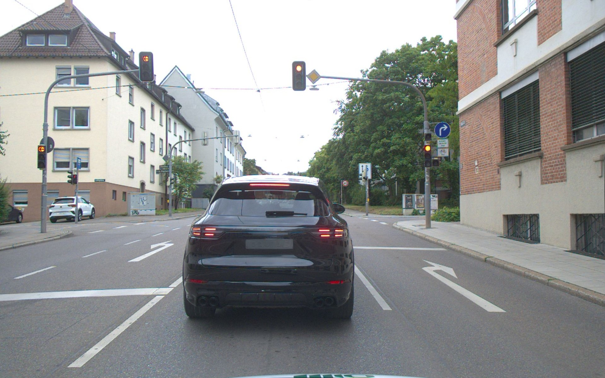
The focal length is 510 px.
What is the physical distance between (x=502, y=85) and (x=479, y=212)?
4.46m

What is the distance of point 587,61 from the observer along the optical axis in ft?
38.2

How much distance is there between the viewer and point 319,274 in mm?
5362

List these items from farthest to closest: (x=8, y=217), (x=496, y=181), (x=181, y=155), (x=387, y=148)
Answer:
(x=181, y=155) > (x=387, y=148) > (x=8, y=217) > (x=496, y=181)

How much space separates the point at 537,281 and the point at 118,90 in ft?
123

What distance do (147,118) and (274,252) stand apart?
44.9 m

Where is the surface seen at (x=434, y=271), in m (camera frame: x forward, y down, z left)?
(9.86, 1.58, -2.47)

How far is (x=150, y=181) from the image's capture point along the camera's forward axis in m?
47.9

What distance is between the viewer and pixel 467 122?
19206mm

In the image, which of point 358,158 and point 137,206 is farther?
point 358,158

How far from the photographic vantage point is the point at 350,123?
5163 cm

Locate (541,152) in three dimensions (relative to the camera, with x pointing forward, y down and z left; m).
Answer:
(13.42, -0.85, -6.16)

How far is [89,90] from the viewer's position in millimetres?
37159

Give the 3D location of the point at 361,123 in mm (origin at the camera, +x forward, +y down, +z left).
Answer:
(43533, -5048, -4646)

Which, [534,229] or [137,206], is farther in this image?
[137,206]

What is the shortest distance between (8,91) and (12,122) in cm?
220

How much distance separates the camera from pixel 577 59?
12067 millimetres

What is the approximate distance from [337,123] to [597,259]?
51.9 meters

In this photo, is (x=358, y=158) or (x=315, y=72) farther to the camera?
(x=358, y=158)

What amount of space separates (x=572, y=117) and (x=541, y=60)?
77.3 inches

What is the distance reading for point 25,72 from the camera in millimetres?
37066

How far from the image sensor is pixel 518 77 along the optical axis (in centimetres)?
1476

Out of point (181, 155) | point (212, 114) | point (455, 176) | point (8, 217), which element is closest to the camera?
point (8, 217)
